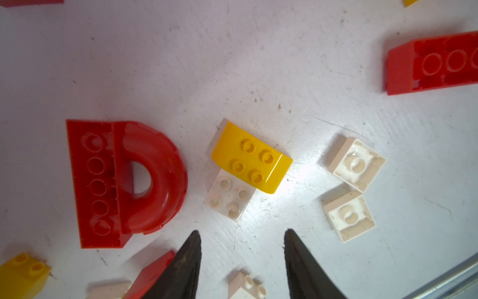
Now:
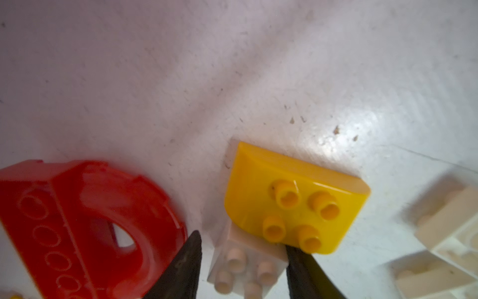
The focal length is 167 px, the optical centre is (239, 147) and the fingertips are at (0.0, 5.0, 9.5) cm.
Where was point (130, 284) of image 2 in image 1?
[142, 215]
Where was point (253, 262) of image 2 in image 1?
[235, 183]
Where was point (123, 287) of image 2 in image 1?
[137, 217]
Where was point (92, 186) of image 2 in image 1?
[130, 136]
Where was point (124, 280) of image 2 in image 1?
[137, 213]
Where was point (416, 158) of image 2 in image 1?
[323, 123]
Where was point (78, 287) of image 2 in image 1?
[106, 212]
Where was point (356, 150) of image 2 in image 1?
[291, 118]
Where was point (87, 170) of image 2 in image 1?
[128, 126]
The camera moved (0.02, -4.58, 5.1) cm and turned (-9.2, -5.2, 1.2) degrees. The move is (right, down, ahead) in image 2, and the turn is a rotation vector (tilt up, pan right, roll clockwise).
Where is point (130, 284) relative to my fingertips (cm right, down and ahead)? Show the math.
Match in image 1: (142, 215)
Lens distortion: small
Corrected for the turn = (142, 215) rotated by (9.2, 5.2, -1.2) degrees = (166, 185)
Shift in y = 185 - 284 = -99 px
Pixels from centre = 185 - 147 = 38 px
Depth = (focal length * move down - pixels from centre * move ahead) / shift = (167 * (-4.58) - 38 * 5.1) / (-99) = (-764.86 - 193.8) / (-99) = -958.66 / (-99) = 9.7 cm
Right of the camera: about -6.3 cm
Down from the camera: about 7.5 cm
Offset = (right, down, depth) - fingertips = (-6.3, 7.5, 9.7) - (0.0, 5.0, 9.5) = (-6.3, 2.5, 0.2) cm
Would closing now pinch that exact spot? no
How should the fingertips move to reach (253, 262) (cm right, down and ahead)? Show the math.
Match in image 1: (235, 183)
Lens distortion: small
Corrected for the turn = (235, 183) rotated by (9.2, 5.2, -1.2) degrees = (251, 156)
Shift in y = 156 - 262 = -106 px
Pixels from centre = 156 - 147 = 9 px
Depth = (focal length * move down - pixels from centre * move ahead) / shift = (167 * (-4.58) - 9 * 5.1) / (-106) = (-764.86 - 45.9) / (-106) = -810.76 / (-106) = 7.6 cm
Right of the camera: about 0.6 cm
Down from the camera: about 4.9 cm
Offset = (right, down, depth) - fingertips = (0.6, 4.9, 7.6) - (0.0, 5.0, 9.5) = (0.6, -0.1, -1.9) cm
Would closing now pinch that exact spot? yes
